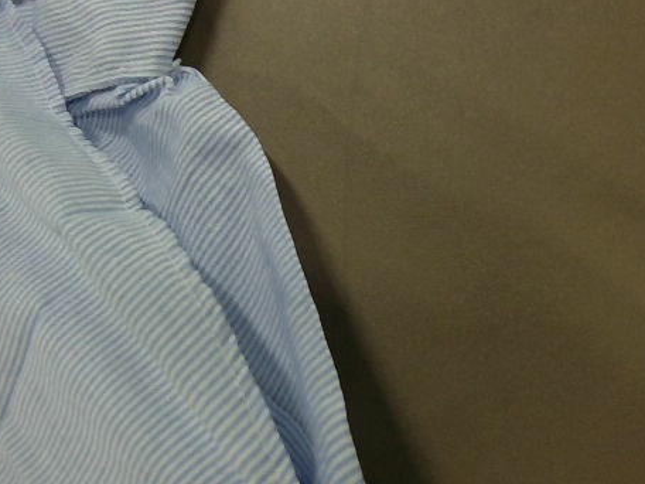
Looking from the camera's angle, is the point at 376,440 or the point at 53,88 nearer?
the point at 376,440

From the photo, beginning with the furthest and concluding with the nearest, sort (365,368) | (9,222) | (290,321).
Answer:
(9,222), (365,368), (290,321)

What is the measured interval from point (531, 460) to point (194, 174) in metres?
0.135

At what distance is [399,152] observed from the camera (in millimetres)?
211

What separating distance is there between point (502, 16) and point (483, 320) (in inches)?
3.70

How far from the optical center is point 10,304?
8.55 inches

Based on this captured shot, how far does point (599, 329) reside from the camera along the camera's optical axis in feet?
0.616

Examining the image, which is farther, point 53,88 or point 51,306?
point 53,88

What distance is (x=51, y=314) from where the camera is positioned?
210 millimetres

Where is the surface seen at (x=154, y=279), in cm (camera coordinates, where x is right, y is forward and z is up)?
(-5.2, 19.8, -1.2)

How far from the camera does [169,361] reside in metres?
0.186

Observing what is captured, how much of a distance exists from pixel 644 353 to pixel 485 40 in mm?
103

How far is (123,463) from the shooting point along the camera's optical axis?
0.187 m

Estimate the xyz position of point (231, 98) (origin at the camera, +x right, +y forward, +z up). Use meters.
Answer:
(-0.033, 0.233, 0.051)

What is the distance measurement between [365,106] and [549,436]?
0.114m

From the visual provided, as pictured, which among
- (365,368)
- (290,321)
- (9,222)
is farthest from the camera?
(9,222)

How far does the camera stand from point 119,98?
24.0cm

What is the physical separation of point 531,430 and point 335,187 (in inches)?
3.69

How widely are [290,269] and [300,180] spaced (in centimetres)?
4.3

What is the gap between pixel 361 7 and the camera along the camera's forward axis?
0.222m

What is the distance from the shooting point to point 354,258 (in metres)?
0.211

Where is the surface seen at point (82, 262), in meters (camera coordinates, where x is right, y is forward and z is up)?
(-0.078, 0.208, -0.007)
